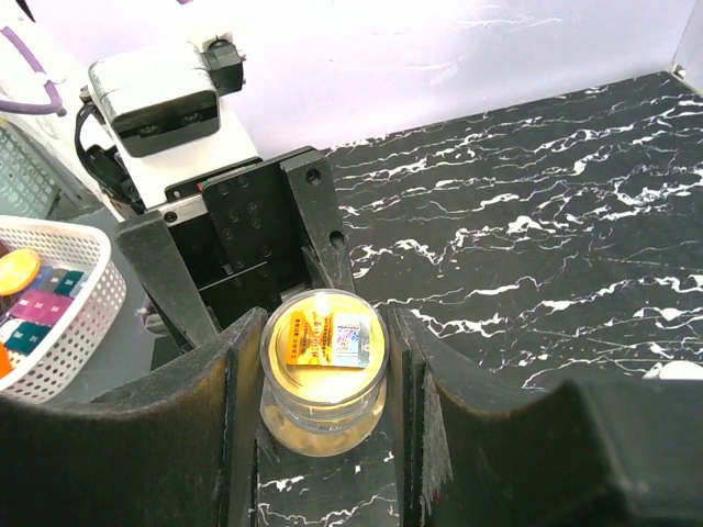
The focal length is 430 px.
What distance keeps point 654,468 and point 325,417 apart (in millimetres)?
106

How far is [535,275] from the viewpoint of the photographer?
504 millimetres

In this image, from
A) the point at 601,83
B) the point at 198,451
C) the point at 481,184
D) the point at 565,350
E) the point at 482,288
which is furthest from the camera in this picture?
the point at 601,83

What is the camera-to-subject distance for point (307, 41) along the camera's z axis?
2.048 feet

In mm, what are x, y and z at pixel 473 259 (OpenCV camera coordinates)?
(150, -10, 533)

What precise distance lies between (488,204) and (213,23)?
1.557 feet

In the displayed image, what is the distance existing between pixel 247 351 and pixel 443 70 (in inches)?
27.09

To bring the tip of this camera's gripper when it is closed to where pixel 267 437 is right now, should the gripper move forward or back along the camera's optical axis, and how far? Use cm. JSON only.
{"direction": "forward", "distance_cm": 4.0}

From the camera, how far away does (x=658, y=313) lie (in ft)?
1.475

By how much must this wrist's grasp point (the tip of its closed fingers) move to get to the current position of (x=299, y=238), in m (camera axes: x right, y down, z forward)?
(-0.020, -0.032, 0.083)

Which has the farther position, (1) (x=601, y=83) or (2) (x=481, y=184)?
(1) (x=601, y=83)

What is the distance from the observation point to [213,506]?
84 millimetres

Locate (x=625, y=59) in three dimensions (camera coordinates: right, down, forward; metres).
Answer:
(0.457, -0.348, 0.714)

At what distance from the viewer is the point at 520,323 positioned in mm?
469

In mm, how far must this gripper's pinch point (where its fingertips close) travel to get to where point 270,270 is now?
94

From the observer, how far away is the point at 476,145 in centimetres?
66.7

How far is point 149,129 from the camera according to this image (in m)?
0.173

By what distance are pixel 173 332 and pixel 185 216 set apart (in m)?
0.055

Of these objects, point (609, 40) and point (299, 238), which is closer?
point (299, 238)

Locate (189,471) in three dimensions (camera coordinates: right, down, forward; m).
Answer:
(-0.027, 0.033, 0.070)

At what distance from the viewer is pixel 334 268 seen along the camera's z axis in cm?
21.1

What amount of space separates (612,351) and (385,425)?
9.50 inches

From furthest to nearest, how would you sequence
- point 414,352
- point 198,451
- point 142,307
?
point 142,307, point 414,352, point 198,451

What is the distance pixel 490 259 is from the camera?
52.8 cm

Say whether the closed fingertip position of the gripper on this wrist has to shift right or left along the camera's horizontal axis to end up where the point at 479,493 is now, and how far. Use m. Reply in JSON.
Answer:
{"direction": "right", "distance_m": 0.026}

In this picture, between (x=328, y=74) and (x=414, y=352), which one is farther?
(x=328, y=74)

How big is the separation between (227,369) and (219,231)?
0.128 m
